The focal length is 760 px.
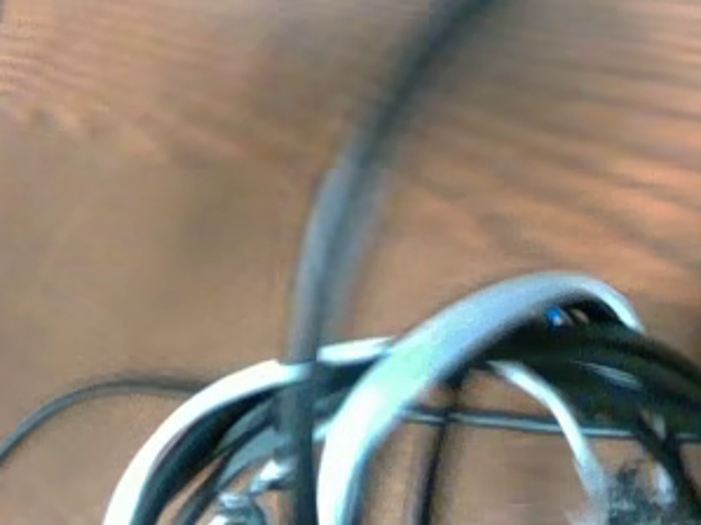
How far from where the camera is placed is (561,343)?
14.0 cm

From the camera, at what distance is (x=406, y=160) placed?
28.2 centimetres

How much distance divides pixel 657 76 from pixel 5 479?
285 millimetres

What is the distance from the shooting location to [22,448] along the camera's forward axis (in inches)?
12.33

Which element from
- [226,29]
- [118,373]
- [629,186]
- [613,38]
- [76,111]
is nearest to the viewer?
[629,186]

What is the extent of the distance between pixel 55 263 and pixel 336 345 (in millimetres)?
171

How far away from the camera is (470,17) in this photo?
30.3 centimetres

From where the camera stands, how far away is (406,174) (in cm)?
27.9

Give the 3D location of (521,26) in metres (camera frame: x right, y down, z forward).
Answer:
(0.065, -0.089, 0.286)

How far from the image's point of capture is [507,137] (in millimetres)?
263

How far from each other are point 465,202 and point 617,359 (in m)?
0.126

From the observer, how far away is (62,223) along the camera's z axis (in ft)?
1.239

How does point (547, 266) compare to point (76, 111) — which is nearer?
point (547, 266)

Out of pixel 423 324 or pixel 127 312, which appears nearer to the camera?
pixel 423 324

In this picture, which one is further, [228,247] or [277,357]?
[228,247]

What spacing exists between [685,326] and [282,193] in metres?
0.167

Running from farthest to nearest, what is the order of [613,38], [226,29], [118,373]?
[226,29] → [118,373] → [613,38]

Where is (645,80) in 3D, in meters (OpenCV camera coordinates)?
(0.098, -0.060, 0.244)

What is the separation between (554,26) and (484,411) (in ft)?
0.485

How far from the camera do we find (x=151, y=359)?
300 millimetres

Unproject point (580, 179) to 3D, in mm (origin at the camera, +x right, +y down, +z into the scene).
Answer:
(74, -27, 239)

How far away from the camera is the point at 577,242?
0.228 m

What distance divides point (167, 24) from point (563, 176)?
0.263 meters
